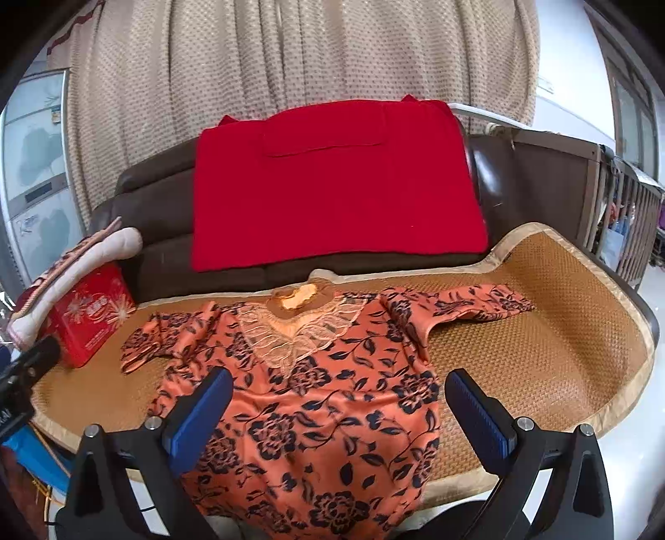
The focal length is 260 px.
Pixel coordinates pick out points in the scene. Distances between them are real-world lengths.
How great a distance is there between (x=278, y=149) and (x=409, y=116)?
1.438 ft

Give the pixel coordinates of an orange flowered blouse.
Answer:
[316,386]

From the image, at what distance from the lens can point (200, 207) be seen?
0.720 metres

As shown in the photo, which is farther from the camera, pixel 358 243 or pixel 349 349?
pixel 358 243

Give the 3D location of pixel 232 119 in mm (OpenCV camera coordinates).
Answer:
(-439, -724, 859)

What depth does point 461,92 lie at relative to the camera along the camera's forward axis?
0.931m

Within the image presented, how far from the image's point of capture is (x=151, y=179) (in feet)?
2.449

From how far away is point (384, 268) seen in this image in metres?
0.724

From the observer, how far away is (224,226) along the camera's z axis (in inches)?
28.13

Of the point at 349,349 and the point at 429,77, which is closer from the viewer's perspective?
the point at 349,349

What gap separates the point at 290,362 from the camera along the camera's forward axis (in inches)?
16.78

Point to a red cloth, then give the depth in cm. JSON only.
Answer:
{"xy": [333, 200], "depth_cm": 70.6}

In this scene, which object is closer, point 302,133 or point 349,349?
point 349,349

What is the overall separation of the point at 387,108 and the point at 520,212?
0.573 meters

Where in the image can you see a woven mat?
(540,353)

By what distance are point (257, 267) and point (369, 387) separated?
51.2cm

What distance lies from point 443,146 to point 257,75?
2.805 ft

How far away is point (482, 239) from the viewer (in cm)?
71.7

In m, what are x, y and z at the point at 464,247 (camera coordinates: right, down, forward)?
(0.401, -0.126, 0.715)

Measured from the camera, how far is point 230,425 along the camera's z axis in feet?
1.045
